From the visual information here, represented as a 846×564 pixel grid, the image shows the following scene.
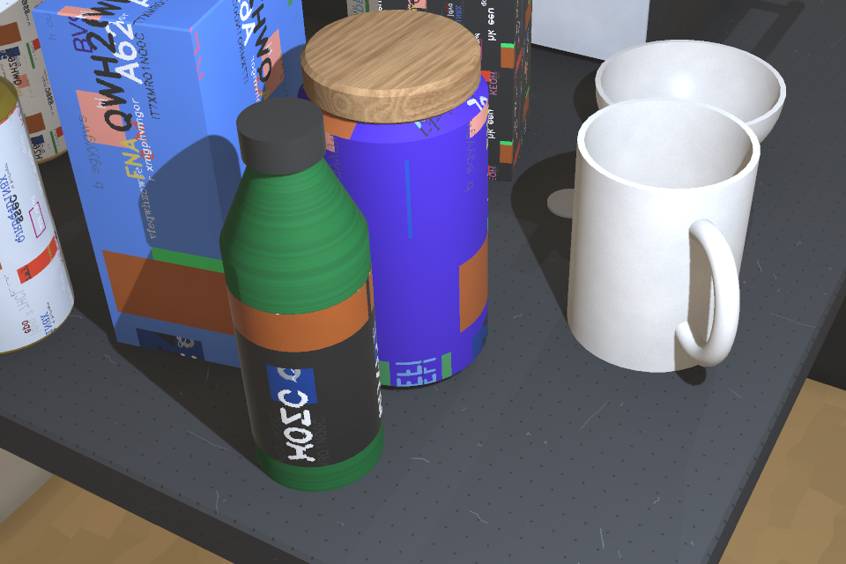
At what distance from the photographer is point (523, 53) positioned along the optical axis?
2.113 ft

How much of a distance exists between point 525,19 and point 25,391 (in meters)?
0.323

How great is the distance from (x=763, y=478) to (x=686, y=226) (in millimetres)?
1119

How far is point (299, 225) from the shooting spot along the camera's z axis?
0.406m

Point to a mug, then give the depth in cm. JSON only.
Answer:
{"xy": [660, 233], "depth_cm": 48.1}

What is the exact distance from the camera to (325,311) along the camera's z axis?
42.2cm

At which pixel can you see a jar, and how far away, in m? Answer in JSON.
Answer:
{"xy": [411, 178], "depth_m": 0.450}

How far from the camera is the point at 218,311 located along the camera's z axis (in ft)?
1.706

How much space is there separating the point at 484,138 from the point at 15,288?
228mm

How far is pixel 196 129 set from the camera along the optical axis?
0.459 meters

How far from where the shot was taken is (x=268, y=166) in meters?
0.396

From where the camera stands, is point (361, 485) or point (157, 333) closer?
point (361, 485)

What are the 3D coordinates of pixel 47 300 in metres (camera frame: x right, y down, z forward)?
(-0.177, 0.008, 0.548)

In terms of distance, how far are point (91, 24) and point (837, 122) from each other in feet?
1.468

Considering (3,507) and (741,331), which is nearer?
(741,331)

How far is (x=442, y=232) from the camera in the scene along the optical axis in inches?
18.56

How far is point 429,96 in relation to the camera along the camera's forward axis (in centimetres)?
43.4

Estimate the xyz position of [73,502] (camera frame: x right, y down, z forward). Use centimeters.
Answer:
(-45.4, 28.7, 151.4)

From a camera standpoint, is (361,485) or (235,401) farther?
(235,401)
